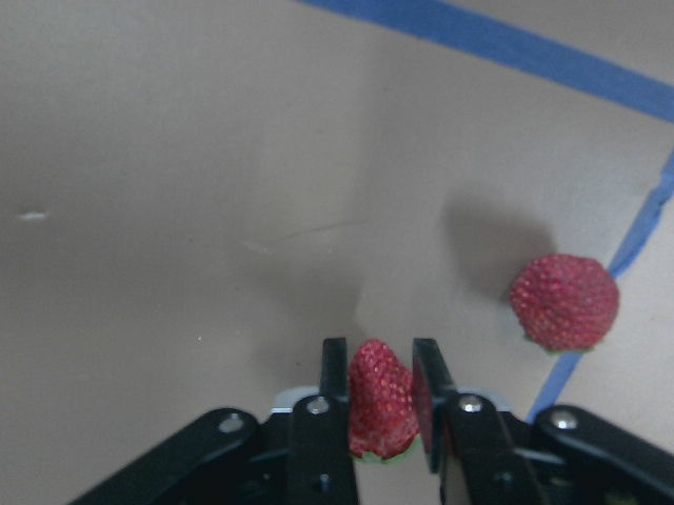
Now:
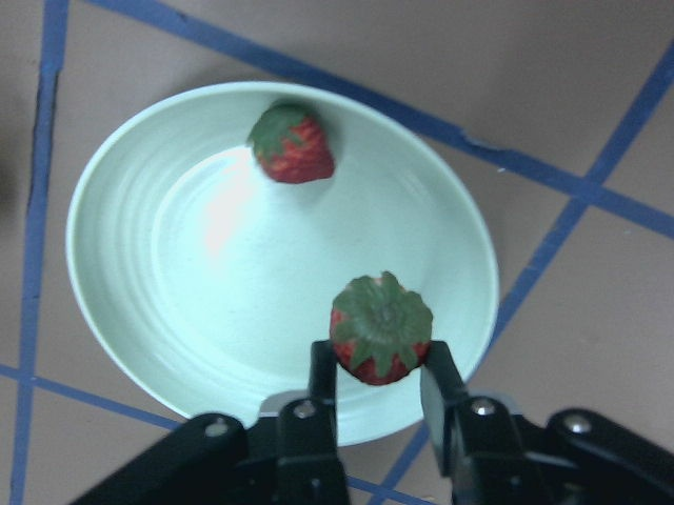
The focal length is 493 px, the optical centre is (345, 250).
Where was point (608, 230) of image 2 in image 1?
out of view
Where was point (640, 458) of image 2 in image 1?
on the gripper
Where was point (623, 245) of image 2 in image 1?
out of view
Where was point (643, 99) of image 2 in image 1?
out of view
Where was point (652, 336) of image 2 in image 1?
[143, 169]
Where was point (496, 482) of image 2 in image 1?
on the gripper
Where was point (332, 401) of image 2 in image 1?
on the gripper
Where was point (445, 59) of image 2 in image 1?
out of view
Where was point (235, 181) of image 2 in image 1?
out of view
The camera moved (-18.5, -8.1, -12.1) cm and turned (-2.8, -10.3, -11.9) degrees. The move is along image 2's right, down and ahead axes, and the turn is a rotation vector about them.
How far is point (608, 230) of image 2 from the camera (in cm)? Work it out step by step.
Same point in image 1: out of view, so can't triangulate
Depth by eye ≈ 23.1 cm
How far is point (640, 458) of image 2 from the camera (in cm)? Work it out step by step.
Same point in image 1: it moves with the camera, so can't triangulate
Depth by eye ≈ 9.3 cm
